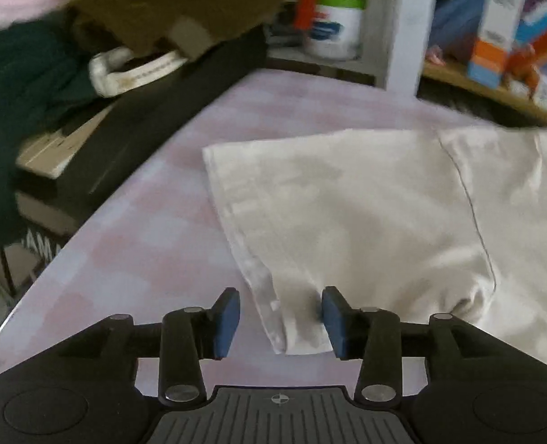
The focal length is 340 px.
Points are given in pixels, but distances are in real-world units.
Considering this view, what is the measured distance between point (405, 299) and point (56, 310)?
0.200 metres

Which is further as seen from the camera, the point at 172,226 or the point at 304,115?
the point at 304,115

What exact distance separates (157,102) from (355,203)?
0.644 feet

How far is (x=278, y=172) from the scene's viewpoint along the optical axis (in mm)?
246

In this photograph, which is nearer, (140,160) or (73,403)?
(73,403)

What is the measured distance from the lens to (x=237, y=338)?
0.541 ft

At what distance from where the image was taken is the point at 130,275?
18.8 cm

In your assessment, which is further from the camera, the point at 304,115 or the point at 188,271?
the point at 304,115

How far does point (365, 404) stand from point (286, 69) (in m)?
0.472

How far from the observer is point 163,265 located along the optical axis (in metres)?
0.195

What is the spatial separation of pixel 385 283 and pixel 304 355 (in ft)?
0.197

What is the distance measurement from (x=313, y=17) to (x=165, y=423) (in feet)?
1.487

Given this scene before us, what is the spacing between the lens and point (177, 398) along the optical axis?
0.193 feet

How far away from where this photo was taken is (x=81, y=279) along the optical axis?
184 millimetres

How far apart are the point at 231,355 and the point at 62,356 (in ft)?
0.336

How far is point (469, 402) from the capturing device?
0.051 m

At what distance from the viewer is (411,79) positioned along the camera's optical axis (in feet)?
1.183

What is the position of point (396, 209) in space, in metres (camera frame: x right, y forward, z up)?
(0.085, 0.223, 0.008)

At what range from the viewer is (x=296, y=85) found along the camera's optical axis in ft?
1.227

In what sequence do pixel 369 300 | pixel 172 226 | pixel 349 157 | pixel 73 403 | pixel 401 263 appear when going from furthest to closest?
pixel 349 157
pixel 172 226
pixel 401 263
pixel 369 300
pixel 73 403

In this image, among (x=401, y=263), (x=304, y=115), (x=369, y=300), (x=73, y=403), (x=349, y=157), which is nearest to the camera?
(x=73, y=403)

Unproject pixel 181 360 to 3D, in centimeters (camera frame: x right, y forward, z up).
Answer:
(-2.2, 7.2, -3.3)

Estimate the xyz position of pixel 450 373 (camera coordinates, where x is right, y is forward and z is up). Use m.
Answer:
(0.039, 0.062, -0.034)
